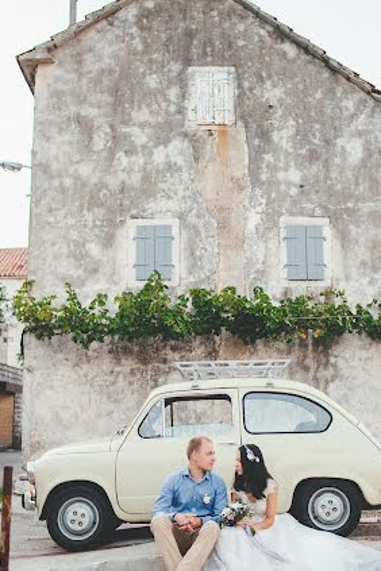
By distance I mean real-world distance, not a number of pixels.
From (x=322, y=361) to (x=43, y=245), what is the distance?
5374 mm

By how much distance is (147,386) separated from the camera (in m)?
14.4

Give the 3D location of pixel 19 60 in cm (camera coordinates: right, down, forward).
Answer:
(-316, -418, 1549)

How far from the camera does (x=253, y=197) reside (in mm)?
15046

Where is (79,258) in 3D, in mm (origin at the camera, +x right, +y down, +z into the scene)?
(-1990, -482, 14867)

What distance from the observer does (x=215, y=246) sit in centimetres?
1484

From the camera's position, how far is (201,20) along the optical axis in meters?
15.7

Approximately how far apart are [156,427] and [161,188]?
6.68 meters

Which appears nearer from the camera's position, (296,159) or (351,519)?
(351,519)

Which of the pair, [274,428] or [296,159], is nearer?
[274,428]

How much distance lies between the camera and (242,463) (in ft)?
25.2

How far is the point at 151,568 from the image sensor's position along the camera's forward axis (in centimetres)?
787

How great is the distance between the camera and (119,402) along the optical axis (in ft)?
47.3

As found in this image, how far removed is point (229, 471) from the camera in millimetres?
9095

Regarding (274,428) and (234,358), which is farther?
(234,358)

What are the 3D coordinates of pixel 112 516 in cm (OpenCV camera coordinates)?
(-86, 257, 919)

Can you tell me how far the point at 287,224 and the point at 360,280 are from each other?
65.2 inches

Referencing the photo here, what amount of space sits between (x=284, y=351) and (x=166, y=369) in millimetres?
2091

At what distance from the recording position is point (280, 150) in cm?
1519

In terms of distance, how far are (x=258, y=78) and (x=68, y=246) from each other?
473 cm

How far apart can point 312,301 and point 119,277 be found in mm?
3476
